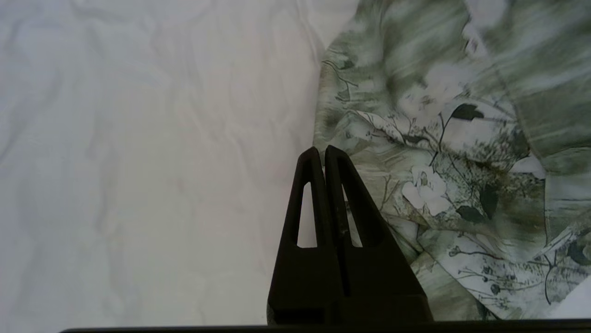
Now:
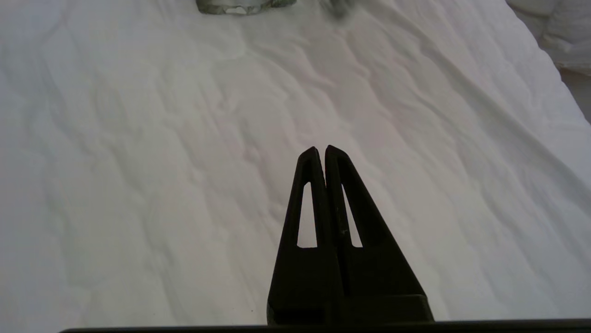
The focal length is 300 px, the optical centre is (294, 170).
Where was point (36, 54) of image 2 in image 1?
[183, 35]
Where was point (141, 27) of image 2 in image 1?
[278, 19]
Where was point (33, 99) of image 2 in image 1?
[176, 80]
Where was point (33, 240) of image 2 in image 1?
[163, 220]
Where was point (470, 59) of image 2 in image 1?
out of view
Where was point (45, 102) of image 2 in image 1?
[185, 84]
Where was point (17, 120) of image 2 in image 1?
[160, 99]
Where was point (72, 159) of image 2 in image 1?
[203, 146]
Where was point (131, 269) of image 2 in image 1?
[245, 268]
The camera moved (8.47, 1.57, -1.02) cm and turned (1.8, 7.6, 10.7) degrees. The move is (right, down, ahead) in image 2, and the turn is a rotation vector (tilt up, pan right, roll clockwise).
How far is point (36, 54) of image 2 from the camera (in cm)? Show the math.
In image 1: (183, 35)
Lens distortion: small
Without the rotation = (183, 35) rotated by (-1.8, -7.6, -10.7) degrees = (113, 65)
Disparity in x = 113 − 36 = 77 px
Pixels from centre = 113 − 294 = -181 px
Depth = (focal length × move right − pixels from centre × move ahead) ÷ disparity = (300 × 8.47 − (-181) × (-1.02)) ÷ 77 = (2541 − 184.62) ÷ 77 = 2356.38 ÷ 77 = 30.6 cm
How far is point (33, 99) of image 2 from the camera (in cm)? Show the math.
In image 1: (176, 80)
Lens distortion: small
Without the rotation = (176, 80) rotated by (-1.8, -7.6, -10.7) degrees = (113, 113)
Disparity in x = 113 − 33 = 80 px
Pixels from centre = 113 − 294 = -181 px
Depth = (focal length × move right − pixels from centre × move ahead) ÷ disparity = (300 × 8.47 − (-181) × (-1.02)) ÷ 80 = (2541 − 184.62) ÷ 80 = 2356.38 ÷ 80 = 29.5 cm
